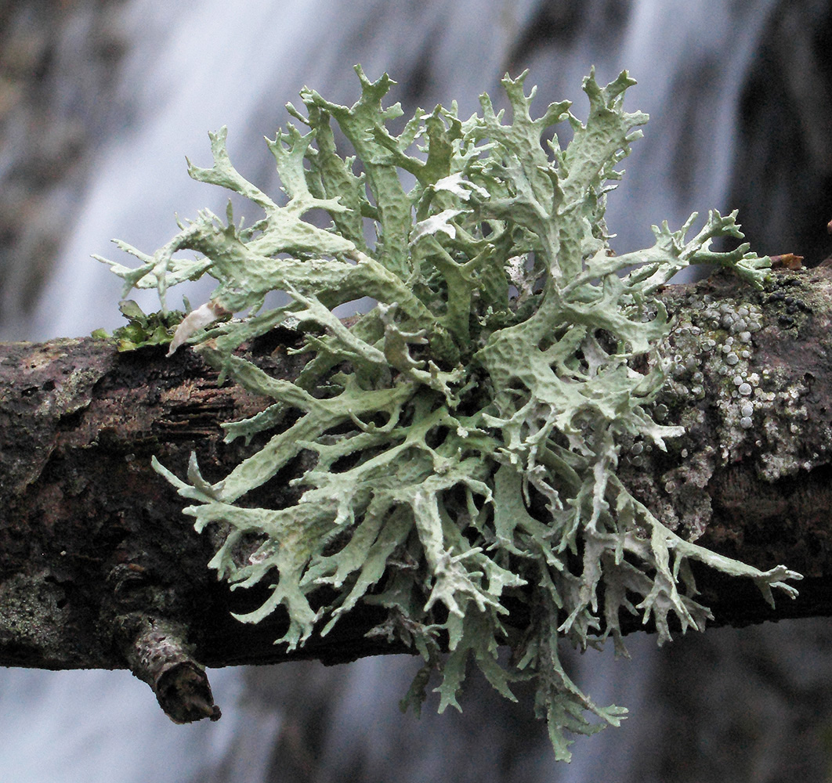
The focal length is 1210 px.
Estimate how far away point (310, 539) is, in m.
0.116
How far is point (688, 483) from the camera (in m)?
0.120
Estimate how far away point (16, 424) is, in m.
0.129
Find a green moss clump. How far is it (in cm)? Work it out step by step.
Position in the image: (452, 387)
Opposite edges: (357, 68), (562, 756)
Size in pixels = √((562 − 357)² + (756 − 68)²) = 718 px
True size ≈ 7.0 cm
Distance from the camera = focal length × true size / size in pixels = 1210 × 7.0 / 718 = 11.8 cm
